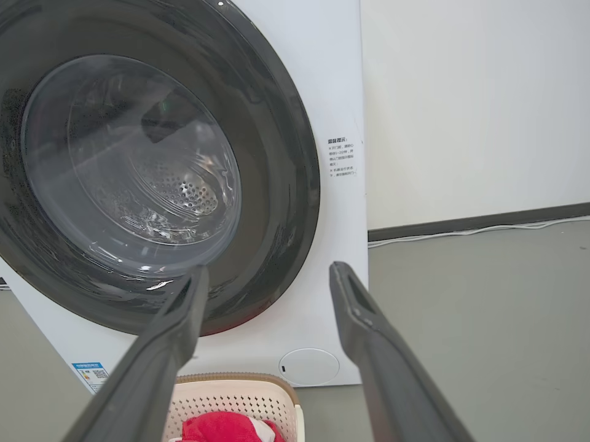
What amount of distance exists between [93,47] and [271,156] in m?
0.23

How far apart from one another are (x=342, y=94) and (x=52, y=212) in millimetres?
465

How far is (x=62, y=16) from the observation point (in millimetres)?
306

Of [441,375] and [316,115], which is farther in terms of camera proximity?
[441,375]

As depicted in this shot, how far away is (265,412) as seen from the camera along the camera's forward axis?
1.649 feet

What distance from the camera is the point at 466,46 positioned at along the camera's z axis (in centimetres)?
86.4

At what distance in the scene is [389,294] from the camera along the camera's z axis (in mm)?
878

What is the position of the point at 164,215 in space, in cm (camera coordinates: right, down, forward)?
(-21.6, -1.0, 48.1)

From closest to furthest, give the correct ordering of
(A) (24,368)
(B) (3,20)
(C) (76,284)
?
(B) (3,20), (C) (76,284), (A) (24,368)

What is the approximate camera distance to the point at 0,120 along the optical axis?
0.36 m

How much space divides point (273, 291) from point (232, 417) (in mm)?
267

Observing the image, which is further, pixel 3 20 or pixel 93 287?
pixel 93 287

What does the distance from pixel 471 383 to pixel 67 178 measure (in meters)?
0.82

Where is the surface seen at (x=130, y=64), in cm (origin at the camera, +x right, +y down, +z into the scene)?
(-19.6, -18.7, 35.3)

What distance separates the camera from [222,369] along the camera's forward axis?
0.59 meters

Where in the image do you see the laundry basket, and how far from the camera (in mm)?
(234, 395), 506 mm

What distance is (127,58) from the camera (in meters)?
0.34

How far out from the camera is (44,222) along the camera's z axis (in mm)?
440
